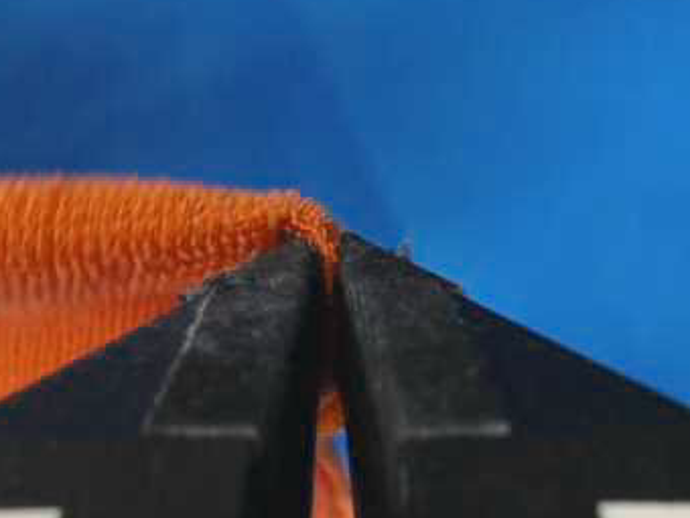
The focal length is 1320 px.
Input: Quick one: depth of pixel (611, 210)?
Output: 329 mm or so.
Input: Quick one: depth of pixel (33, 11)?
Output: 338 mm or so.
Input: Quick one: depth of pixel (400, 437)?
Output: 92 mm or so.
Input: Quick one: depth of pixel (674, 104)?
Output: 337 mm or so.
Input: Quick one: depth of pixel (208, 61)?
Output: 337 mm or so.
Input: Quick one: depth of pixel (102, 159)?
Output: 328 mm or so.
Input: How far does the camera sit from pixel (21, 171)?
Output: Around 326 mm.
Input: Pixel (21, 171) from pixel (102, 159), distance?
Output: About 20 mm, straight-line.
